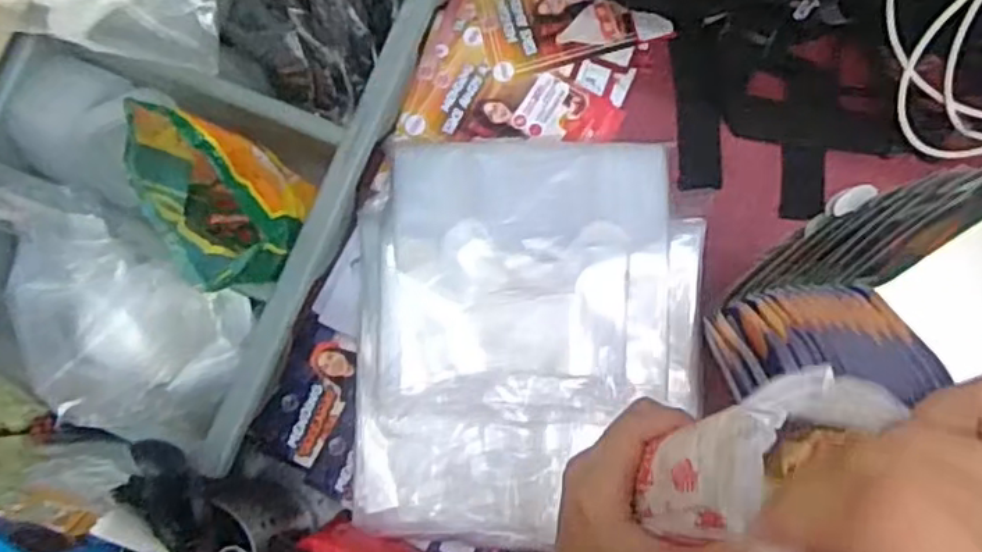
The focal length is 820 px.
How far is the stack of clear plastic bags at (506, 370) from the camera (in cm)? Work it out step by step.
Opposite edges: (526, 140), (526, 551)
Physical size ≈ 29.6 cm
Size in the image = 551 - 140 = 411 px
Depth = focal length * physical size / size in the image = 820 * 29.6 / 411 = 59.1 cm
